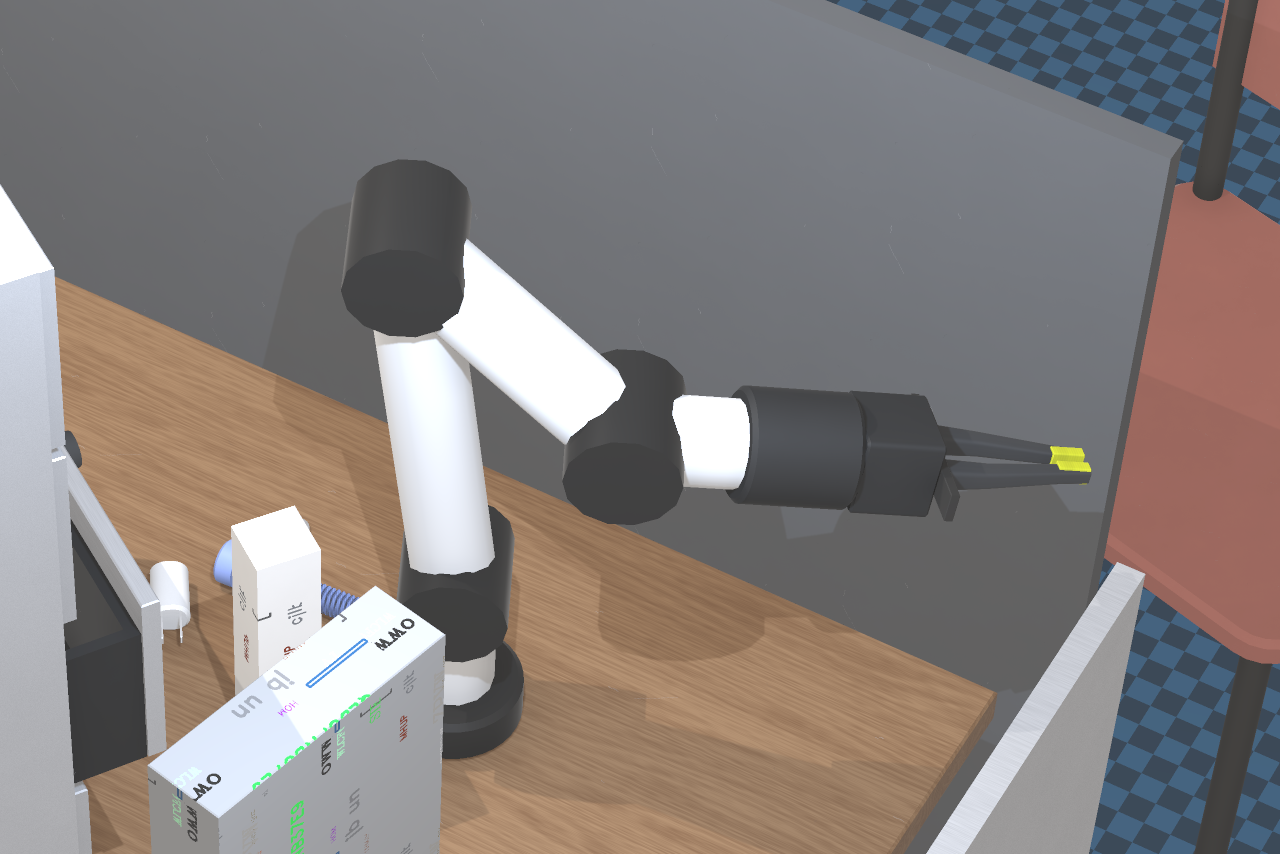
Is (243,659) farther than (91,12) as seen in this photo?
No

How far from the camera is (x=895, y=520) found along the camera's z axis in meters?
3.040

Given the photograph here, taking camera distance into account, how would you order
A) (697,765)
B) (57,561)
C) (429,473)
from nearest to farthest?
1. (57,561)
2. (429,473)
3. (697,765)

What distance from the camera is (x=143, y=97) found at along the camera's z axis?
3160 millimetres

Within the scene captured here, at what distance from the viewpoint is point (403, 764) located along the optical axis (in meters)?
2.586

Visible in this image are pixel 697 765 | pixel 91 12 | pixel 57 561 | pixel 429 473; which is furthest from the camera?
pixel 91 12

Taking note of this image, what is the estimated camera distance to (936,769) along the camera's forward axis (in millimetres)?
2844

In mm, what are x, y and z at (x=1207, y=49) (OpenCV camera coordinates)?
(635, -422, 4807)

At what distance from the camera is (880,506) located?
2623 millimetres

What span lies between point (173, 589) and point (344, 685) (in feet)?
1.331

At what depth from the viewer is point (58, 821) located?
8.545ft

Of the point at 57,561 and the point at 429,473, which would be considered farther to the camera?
the point at 429,473

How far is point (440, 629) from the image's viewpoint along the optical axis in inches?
108.06

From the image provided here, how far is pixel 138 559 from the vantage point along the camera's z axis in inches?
115.66

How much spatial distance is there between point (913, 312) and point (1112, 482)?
179 millimetres

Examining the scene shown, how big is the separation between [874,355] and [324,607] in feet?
1.355

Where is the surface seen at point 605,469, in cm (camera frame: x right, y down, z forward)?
(-2.1, 2.5, 255.7)

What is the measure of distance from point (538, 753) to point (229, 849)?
40.7cm

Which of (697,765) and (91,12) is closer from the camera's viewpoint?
(697,765)

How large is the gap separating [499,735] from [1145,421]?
3.559ft

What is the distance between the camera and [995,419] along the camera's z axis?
2.924 m

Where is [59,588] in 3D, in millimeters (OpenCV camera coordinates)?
(-332, 92, 2461)

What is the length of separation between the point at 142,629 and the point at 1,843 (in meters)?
0.170
